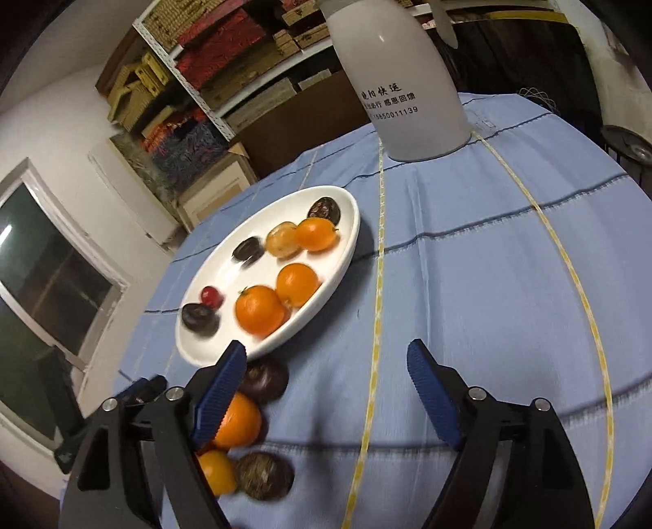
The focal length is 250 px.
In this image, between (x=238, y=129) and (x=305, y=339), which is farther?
(x=238, y=129)

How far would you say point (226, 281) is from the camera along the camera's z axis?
13.09 inches

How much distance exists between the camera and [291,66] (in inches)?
31.25

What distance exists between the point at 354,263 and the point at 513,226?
15.0cm

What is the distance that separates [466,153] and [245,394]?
357 millimetres

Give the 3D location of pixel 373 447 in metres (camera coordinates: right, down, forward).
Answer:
(0.027, 0.102, 0.123)

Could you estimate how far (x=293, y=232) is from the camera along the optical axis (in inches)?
10.43

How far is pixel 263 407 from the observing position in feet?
0.59

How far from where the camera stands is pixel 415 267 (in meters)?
0.19

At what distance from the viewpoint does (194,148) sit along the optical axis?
3.893 feet

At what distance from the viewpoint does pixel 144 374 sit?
0.33 meters

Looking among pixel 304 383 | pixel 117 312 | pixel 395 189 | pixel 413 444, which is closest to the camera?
pixel 413 444

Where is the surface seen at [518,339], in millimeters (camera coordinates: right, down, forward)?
(115, 38, 115)

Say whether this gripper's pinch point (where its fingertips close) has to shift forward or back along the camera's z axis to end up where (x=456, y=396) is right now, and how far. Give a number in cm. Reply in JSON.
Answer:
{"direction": "back", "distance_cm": 6.0}

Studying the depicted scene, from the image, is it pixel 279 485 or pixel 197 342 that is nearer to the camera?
pixel 279 485

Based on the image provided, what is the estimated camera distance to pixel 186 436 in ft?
0.17

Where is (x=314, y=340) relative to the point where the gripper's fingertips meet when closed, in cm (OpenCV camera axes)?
(-1.2, 1.6, 7.2)

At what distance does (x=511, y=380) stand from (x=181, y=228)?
1.75m

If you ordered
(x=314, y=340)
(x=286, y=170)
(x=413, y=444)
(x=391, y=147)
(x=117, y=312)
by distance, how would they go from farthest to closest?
(x=117, y=312), (x=286, y=170), (x=391, y=147), (x=314, y=340), (x=413, y=444)

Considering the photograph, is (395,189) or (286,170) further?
(286,170)

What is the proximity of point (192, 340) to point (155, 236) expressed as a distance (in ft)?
4.61

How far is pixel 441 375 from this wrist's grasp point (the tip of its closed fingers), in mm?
63

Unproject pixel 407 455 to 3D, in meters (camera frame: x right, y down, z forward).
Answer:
(0.045, 0.101, 0.110)

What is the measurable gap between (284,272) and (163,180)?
1.67 metres

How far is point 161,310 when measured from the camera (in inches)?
17.73

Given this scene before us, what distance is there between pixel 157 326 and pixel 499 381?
53.8 cm

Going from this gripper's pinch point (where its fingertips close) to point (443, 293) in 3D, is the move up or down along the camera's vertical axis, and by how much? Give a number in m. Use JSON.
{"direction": "up", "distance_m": 0.025}
